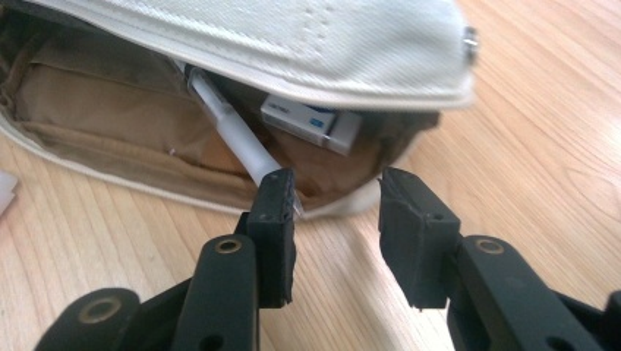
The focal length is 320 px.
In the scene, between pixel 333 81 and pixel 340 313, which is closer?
pixel 333 81

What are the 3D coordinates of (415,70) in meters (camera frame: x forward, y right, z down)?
(0.081, 0.027, -0.027)

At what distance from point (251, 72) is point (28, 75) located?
0.527ft

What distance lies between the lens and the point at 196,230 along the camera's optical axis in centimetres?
14.1

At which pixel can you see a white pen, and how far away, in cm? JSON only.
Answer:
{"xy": [235, 135], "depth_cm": 12.2}

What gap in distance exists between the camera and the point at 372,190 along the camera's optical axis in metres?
0.14

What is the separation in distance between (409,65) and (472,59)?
21mm

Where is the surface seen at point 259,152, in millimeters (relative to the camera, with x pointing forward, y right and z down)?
(115, -18, -8)

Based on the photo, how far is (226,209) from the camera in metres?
0.14

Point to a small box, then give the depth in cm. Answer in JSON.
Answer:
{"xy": [311, 122], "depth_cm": 13.8}

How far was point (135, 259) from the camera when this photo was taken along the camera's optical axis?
137 mm

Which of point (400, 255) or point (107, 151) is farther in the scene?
point (107, 151)

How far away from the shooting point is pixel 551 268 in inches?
5.10

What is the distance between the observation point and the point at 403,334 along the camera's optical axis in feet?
0.40

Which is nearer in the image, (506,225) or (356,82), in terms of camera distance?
(356,82)

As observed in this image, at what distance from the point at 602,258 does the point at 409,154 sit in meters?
0.09

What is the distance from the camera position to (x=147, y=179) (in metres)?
0.15

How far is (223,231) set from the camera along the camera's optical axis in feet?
0.46

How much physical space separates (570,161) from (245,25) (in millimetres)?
157
